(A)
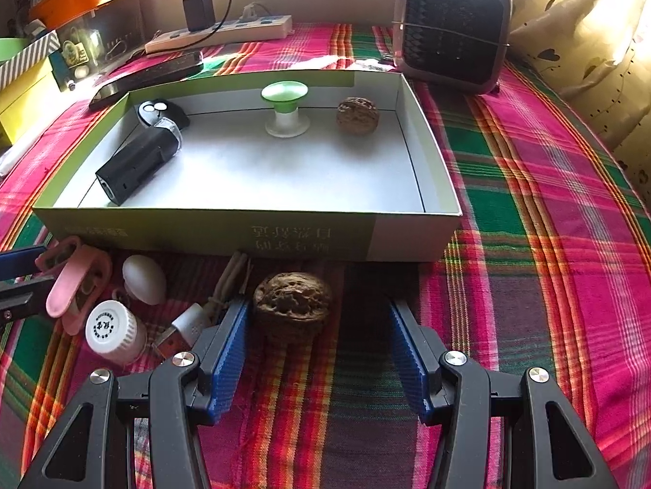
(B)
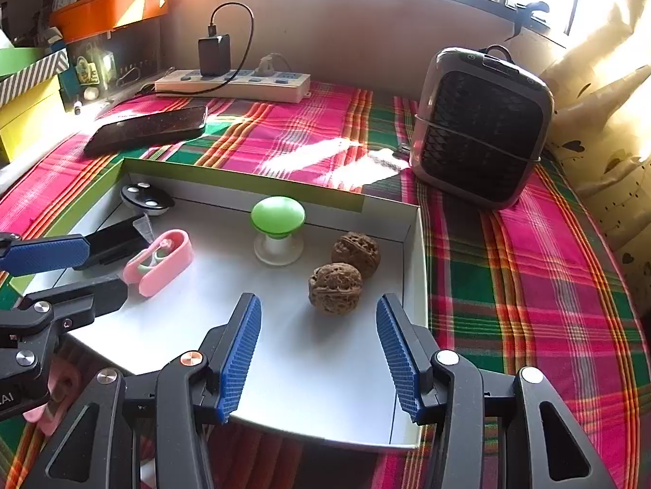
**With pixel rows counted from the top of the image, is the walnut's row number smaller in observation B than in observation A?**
no

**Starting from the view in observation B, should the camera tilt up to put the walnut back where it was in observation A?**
no

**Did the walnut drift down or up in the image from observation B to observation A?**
up

